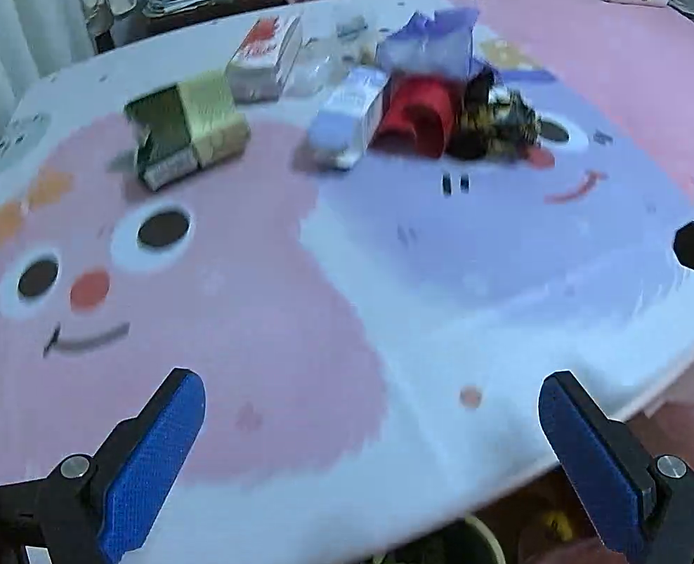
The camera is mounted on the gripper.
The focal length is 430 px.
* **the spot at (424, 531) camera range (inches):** 7
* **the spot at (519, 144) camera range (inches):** 12
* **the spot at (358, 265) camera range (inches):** 11
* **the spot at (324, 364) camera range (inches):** 9
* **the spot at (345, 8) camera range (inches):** 21
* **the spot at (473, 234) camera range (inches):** 11
